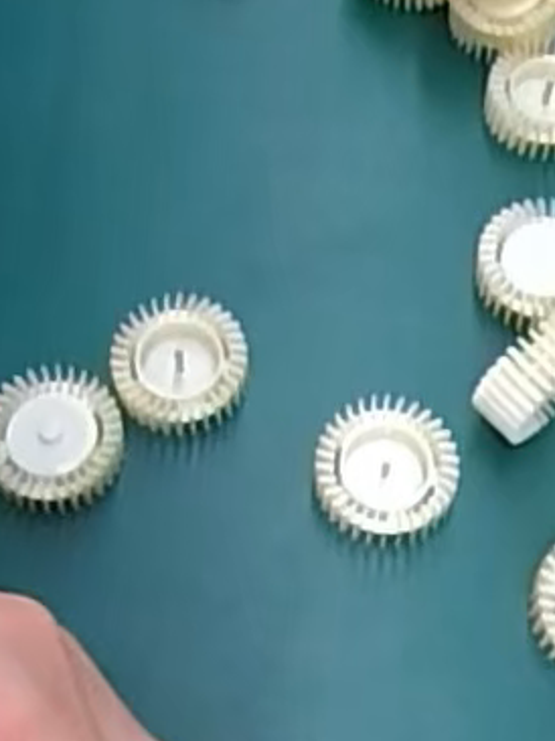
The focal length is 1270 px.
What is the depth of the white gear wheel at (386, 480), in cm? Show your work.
Opposite edges: (385, 397), (385, 545)
Real span ≈ 3.3 cm
Apparent span = 545 − 397 = 148 px
Depth = focal length × real span ÷ apparent span = 1270 × 3.3 ÷ 148 = 28.3 cm
